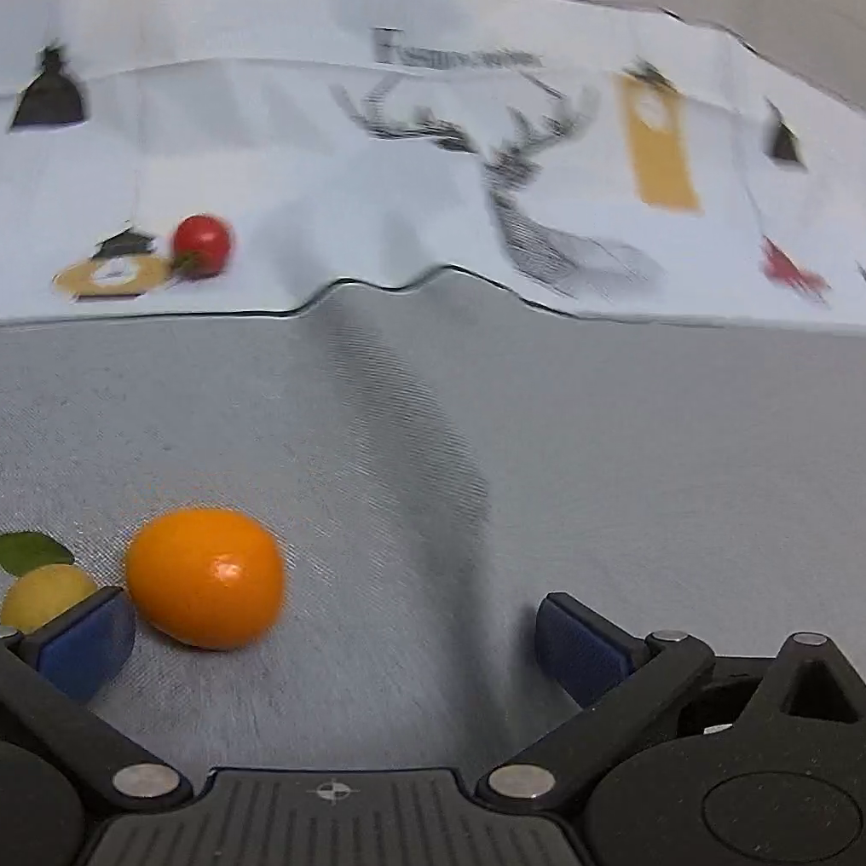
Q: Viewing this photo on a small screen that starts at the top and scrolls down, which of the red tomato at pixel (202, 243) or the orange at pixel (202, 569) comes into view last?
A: the orange
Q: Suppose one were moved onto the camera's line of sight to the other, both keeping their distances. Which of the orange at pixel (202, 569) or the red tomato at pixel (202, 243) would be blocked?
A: the red tomato
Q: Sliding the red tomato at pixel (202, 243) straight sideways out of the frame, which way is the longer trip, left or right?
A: right
